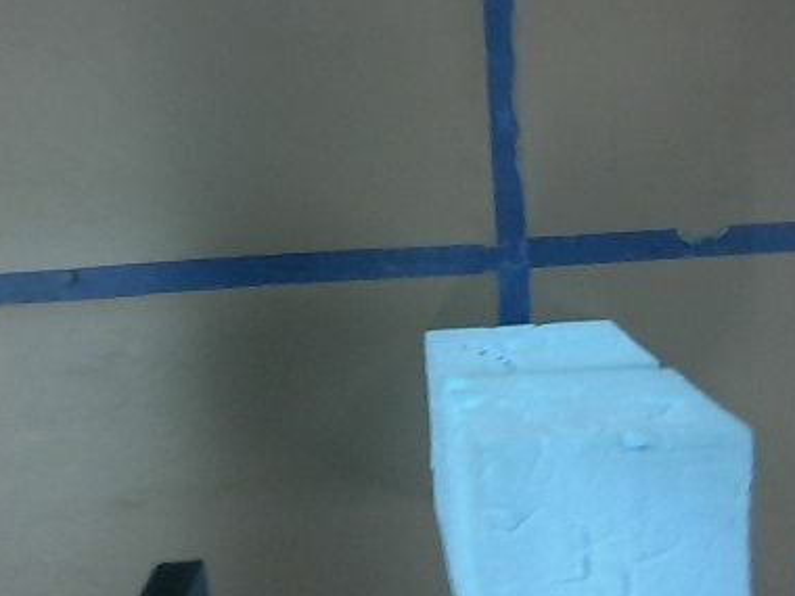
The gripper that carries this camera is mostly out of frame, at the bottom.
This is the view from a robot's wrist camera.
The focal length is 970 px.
EE-frame delta to the block @ (591, 473): 22 mm to the right / 4 mm up / 39 mm forward.
